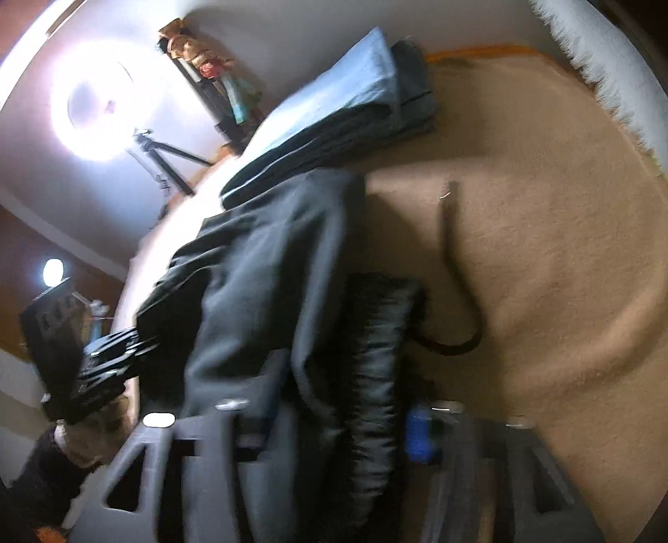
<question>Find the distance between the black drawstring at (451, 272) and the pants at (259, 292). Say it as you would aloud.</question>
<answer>Ten centimetres.</answer>
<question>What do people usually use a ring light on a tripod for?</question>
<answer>It is normally used to give bright, even lighting for photos or videos.</answer>
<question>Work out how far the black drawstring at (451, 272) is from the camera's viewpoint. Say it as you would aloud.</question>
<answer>Thirteen centimetres.</answer>
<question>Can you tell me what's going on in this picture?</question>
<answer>Folded dark and blue garments lie on a surface covered with a tan cloth, with gripper jaws in the foreground, another gripper-like device held by a gloved hand at the left, and a bright ring light behind.</answer>
